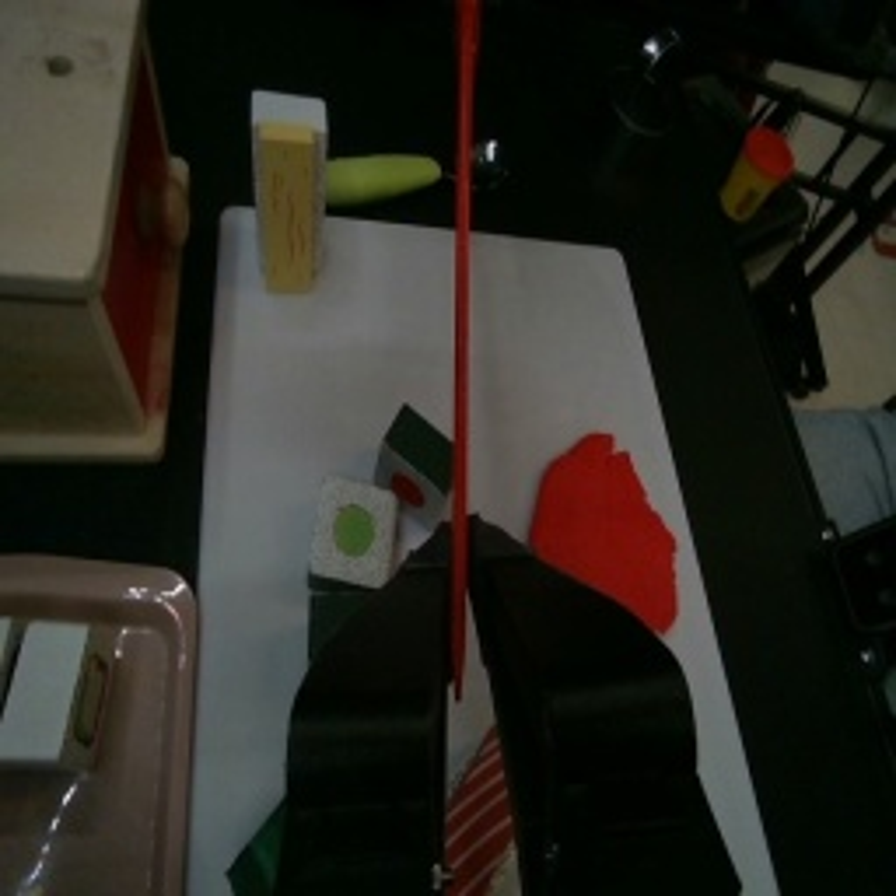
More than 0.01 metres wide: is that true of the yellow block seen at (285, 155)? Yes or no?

Yes

